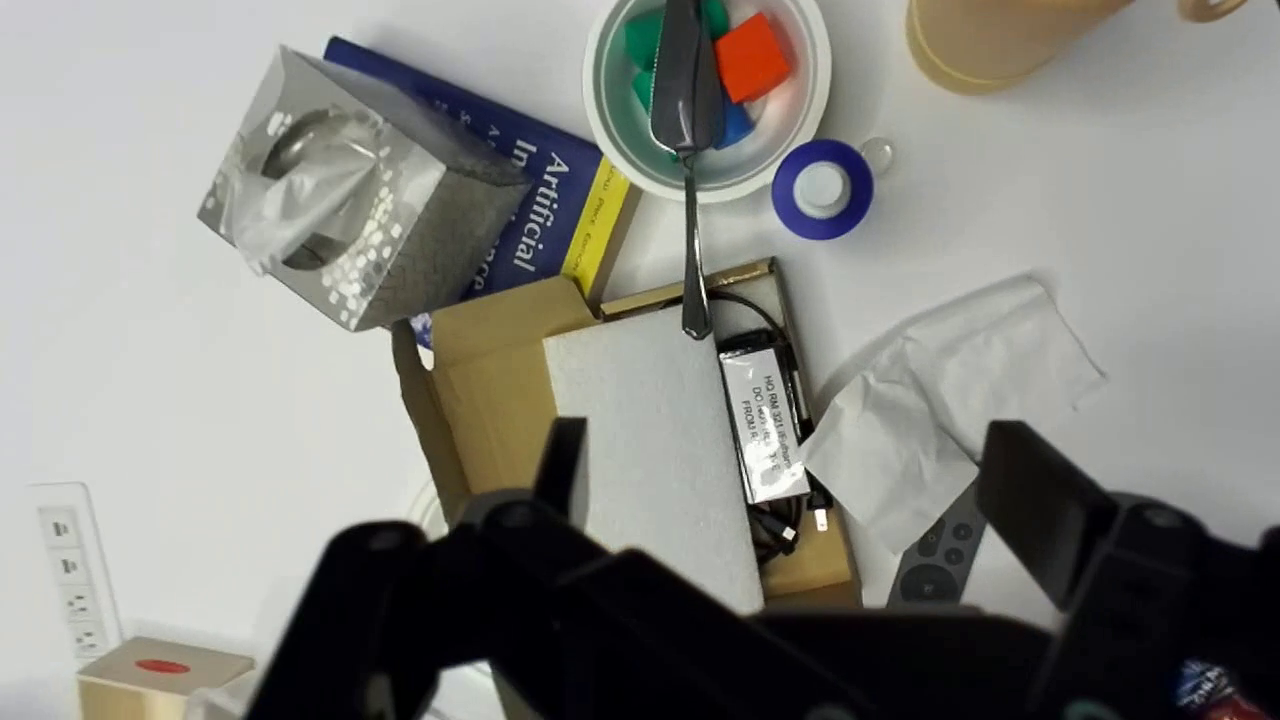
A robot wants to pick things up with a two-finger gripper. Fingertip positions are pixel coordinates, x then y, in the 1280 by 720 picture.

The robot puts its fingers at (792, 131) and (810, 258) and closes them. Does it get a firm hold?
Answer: Yes

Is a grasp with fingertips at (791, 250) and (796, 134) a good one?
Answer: Yes

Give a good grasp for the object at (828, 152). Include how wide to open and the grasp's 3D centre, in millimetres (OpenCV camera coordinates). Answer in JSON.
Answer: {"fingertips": [[773, 140], [866, 243]], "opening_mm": 73, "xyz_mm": [92, -90, 386]}

